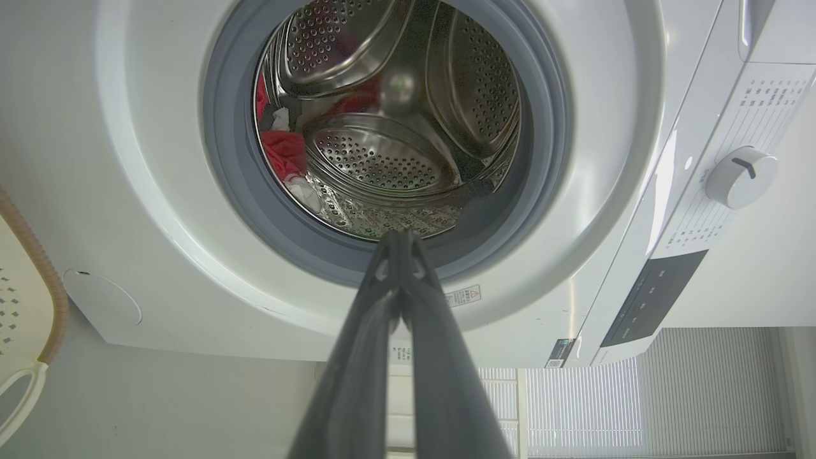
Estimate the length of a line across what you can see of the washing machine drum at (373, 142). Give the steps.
True size ≈ 33.9 cm
Edge pixels: (206, 142), (567, 142)
Apparent size = 567 − 206 = 361 px
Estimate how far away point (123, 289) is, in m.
0.396
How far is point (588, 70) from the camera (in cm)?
25.1
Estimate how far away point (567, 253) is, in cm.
34.1
